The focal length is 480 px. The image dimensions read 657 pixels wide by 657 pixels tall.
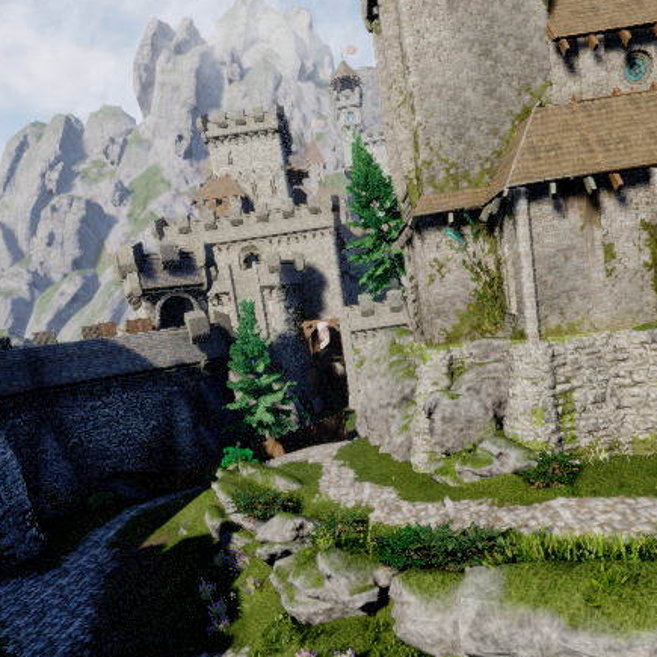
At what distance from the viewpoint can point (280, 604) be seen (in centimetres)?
1453

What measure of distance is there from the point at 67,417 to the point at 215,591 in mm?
19257

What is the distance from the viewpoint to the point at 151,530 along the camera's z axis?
24614mm

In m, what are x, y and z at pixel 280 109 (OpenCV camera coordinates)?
(-6.43, -28.90, 68.41)

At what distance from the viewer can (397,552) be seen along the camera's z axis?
13.6 m

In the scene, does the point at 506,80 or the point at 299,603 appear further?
the point at 506,80

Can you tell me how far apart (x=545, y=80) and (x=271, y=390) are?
73.0 feet

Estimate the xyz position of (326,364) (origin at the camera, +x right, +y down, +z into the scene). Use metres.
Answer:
(-0.17, 4.58, 57.26)

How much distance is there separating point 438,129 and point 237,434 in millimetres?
24041

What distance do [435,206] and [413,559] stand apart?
46.4 feet

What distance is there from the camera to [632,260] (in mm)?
17958

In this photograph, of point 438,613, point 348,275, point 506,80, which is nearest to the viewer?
point 438,613

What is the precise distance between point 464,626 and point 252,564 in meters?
10.3

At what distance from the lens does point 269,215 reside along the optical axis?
187 feet

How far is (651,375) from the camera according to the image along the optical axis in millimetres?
16951

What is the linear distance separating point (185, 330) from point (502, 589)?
2915cm

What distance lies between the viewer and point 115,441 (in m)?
32.6

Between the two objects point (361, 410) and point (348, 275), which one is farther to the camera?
point (348, 275)

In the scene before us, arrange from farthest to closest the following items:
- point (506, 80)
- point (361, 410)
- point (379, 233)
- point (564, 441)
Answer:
point (379, 233)
point (361, 410)
point (506, 80)
point (564, 441)

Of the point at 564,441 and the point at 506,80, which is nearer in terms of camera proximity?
the point at 564,441

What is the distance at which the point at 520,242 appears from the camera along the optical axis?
18043mm

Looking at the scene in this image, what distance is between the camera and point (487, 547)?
11.7 metres

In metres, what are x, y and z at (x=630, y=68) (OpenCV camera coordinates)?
(12.51, -10.61, 20.88)
